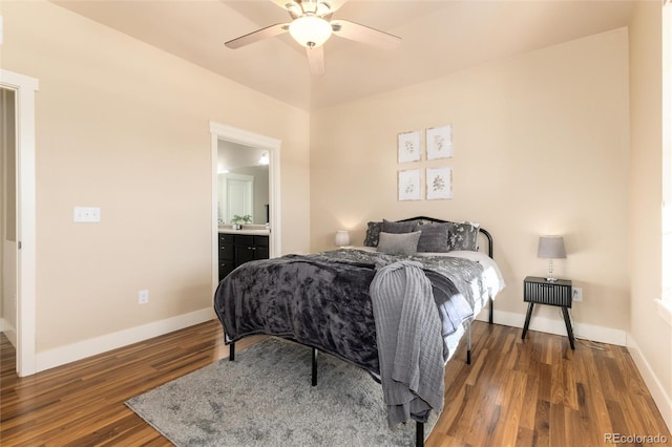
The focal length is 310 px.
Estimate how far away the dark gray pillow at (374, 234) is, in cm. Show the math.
Opposite edges: (375, 221), (370, 247)
Physical span ≈ 32.4 cm
Span in the image = √((375 − 370)² + (247 − 221)²) = 26 px
Distance from the camera = focal length × physical span ÷ span in the image = 310 × 32.4 ÷ 26 = 386.3 cm
